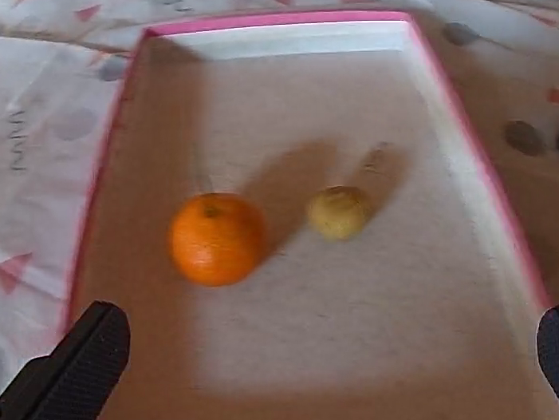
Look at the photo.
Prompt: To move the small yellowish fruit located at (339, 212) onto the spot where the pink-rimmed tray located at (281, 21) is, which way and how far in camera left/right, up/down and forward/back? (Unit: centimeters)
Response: 3.8 to the left, 11.9 up, 10.5 forward

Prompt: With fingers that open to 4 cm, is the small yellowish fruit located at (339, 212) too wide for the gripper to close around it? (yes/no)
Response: No.

